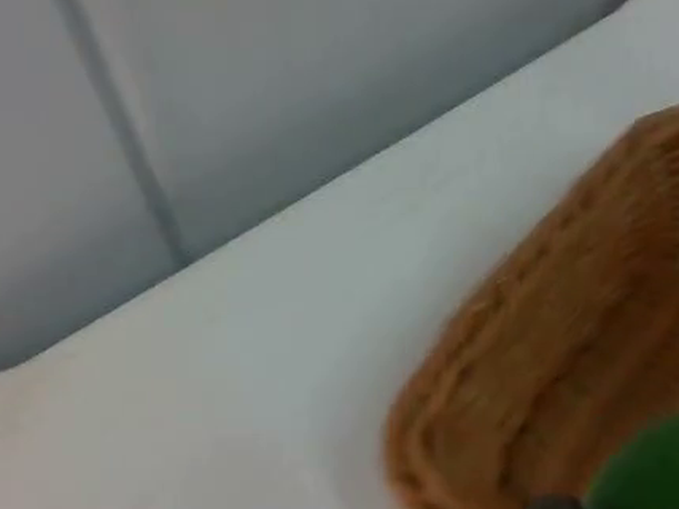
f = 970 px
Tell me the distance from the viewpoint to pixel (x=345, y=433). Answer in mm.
376 millimeters
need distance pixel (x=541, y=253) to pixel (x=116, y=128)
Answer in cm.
18 centimeters
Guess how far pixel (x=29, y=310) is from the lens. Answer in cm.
45 centimeters
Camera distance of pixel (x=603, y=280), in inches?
15 inches
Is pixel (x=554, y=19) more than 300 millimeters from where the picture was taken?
yes
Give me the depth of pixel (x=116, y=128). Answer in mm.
401 millimeters
